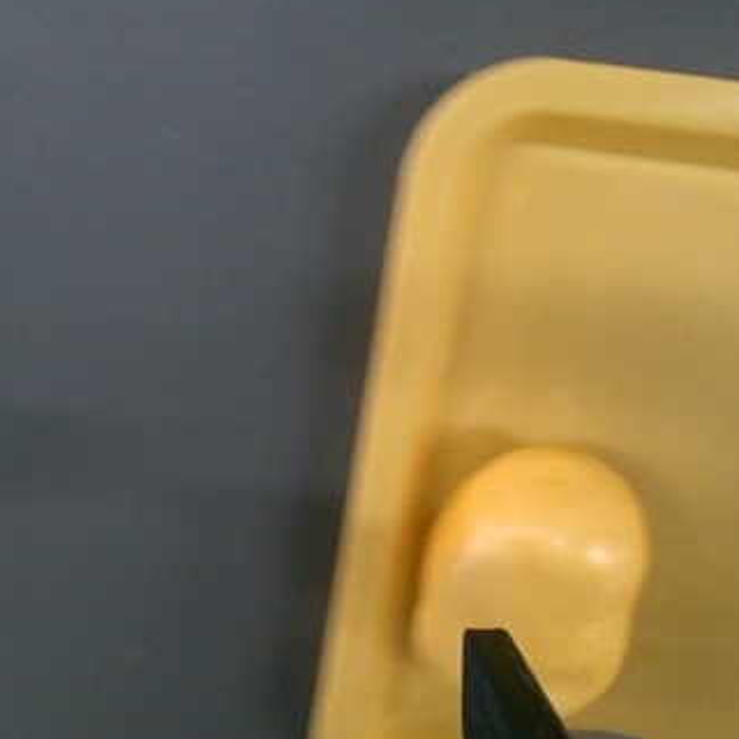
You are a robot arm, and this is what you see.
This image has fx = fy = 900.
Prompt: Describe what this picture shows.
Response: A smooth, rounded yellow-orange object sits in a yellow tray on a dark grey surface, with a dark gripper tip reaching in from the bottom edge.

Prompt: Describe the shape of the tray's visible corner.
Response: The tray's visible corner is rounded.

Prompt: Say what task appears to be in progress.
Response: The gripper seems to be picking up a rounded object from a tray or placing it there.

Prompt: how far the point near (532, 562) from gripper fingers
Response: Measured at the fingertips, my distance to the point near (532, 562) is 128 millimeters.

